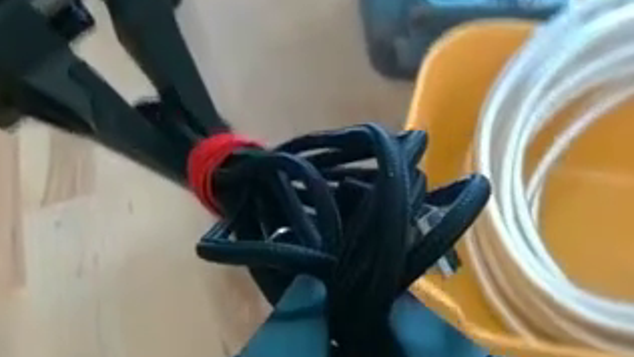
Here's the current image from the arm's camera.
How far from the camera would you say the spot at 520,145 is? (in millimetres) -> Roughly 266 millimetres
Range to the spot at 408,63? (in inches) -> Roughly 15.1 inches
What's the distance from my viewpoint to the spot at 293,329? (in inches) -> Roughly 3.3 inches
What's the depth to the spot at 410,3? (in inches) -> Roughly 14.2 inches
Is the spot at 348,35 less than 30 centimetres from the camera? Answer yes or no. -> No
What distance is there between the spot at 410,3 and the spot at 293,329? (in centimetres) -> Roughly 30.4 centimetres
